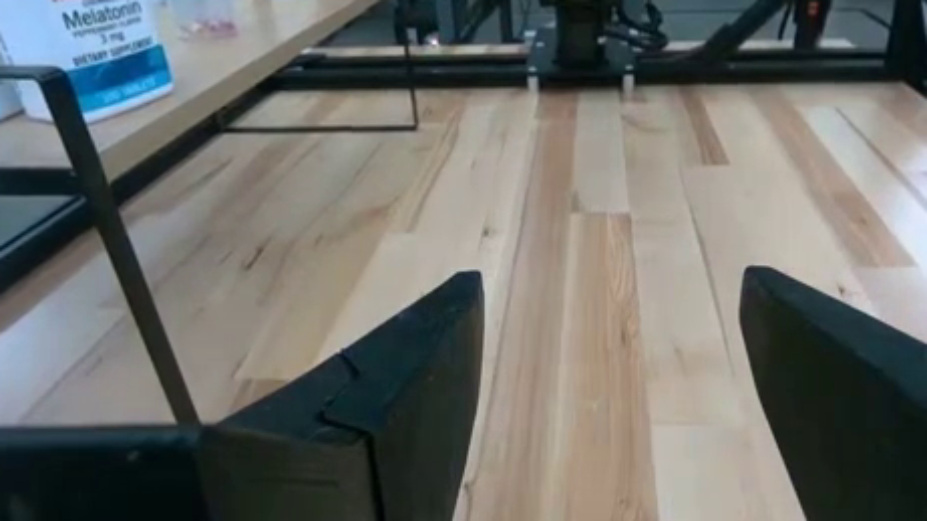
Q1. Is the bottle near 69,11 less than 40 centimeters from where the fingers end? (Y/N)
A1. Y

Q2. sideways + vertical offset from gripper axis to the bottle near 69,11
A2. 19.6 centimeters to the left, then 3.4 centimeters up

